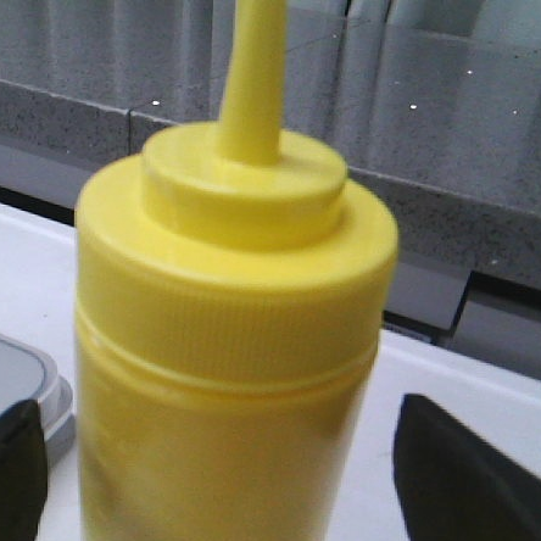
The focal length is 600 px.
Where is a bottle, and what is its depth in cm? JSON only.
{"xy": [238, 262], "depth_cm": 9.4}
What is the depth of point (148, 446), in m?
0.106
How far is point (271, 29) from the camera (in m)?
0.097
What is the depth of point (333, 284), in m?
0.095
